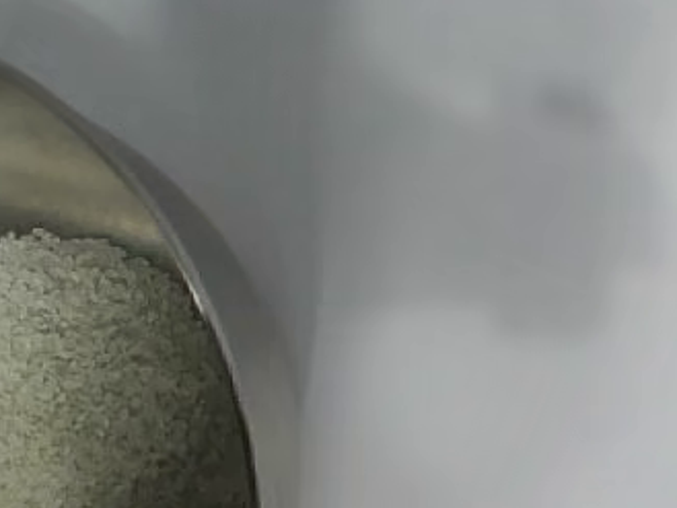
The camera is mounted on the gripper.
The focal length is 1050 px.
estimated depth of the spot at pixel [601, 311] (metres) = 0.28
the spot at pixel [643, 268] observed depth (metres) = 0.27
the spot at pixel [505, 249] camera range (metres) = 0.28
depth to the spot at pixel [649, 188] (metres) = 0.27
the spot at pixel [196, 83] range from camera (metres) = 0.31
